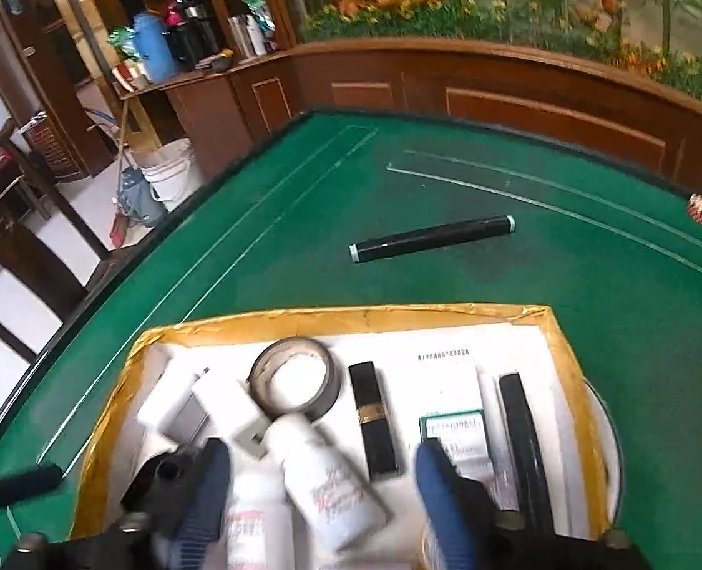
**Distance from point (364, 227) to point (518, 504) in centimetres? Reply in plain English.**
approx 26.6 centimeters

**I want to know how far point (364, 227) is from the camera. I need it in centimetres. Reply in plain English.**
Its depth is about 35.7 centimeters.

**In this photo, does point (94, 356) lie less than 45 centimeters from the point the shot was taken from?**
Yes.

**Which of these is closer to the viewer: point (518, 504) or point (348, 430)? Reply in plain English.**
Point (518, 504) is nearer the lens.

